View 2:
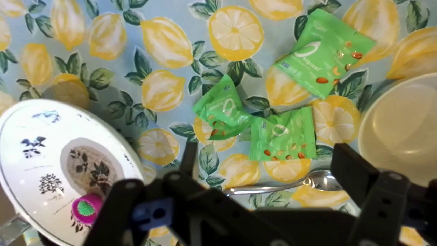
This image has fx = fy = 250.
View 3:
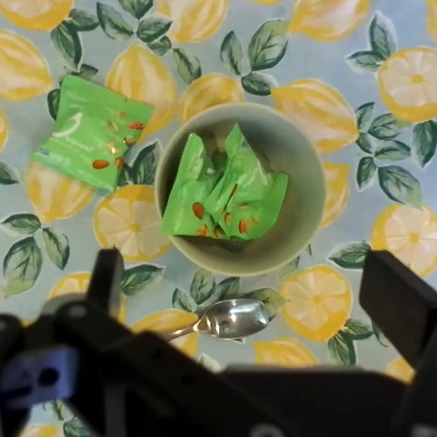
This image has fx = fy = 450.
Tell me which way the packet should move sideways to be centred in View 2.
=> left
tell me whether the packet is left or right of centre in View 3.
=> left
